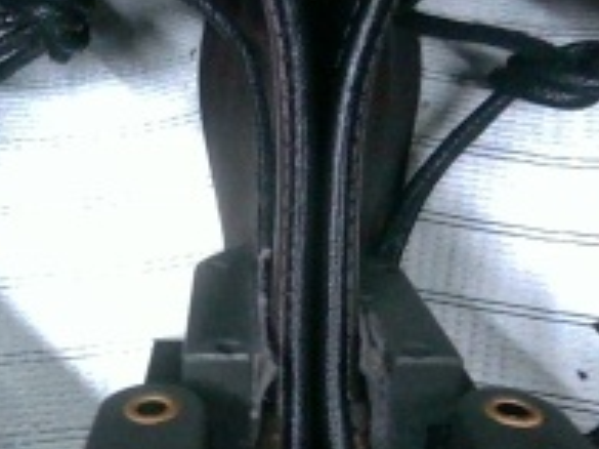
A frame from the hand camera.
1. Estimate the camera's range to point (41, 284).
0.165 metres.
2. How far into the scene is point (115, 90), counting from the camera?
0.173 metres.
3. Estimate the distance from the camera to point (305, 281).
0.087 metres.
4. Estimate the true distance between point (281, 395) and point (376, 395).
0.012 metres.
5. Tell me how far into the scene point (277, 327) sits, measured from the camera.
0.086 metres.
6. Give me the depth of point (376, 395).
0.082 metres.
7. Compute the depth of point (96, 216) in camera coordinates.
0.168 metres.
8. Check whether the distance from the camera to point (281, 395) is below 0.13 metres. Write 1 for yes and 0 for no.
1
